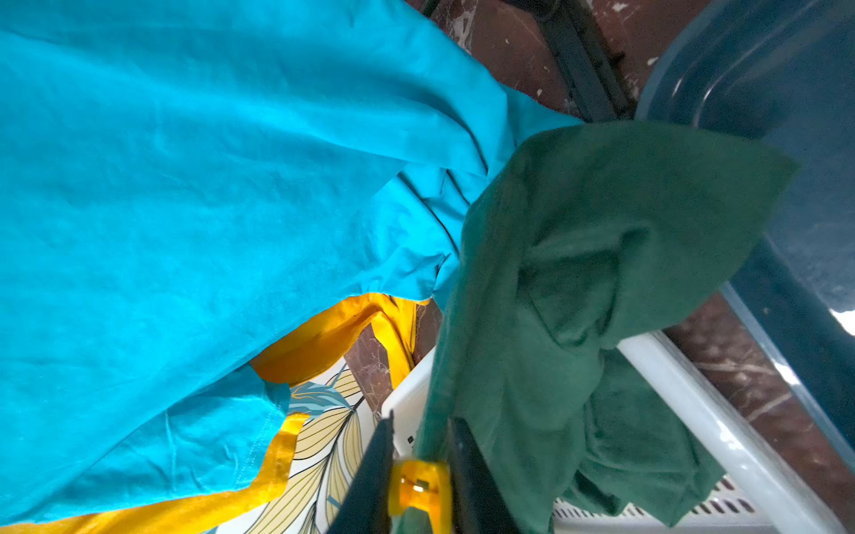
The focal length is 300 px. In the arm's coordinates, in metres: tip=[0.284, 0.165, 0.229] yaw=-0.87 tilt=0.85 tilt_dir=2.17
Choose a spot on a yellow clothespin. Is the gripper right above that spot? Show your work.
Yellow clothespin: pixel (419, 490)
Spot straight below the gripper: (556, 324)
Gap right in the image ≈ 0.013 m (measured in the arm's xy plane; from this camera angle, the point appears left of the landing spot)
Gap up in the image ≈ 0.002 m
Image right, in the arm's axes = (cos(yaw), sin(yaw)) = (cos(-0.87), sin(-0.87)) = (0.645, -0.764)
Image up, in the arm's axes = (-sin(yaw), cos(yaw)) = (0.764, 0.645)
Move = gap right × image right + gap up × image up = 0.013 × (0.645, -0.764) + 0.002 × (0.764, 0.645) = (0.010, -0.009) m
Goal = tip + move = (0.284, 0.165) + (0.010, -0.009) = (0.294, 0.156) m
Distance to move = √(0.010² + (-0.009)²) = 0.013 m
Lined up (within 0.02 m)? 0.013 < 0.02, so yes
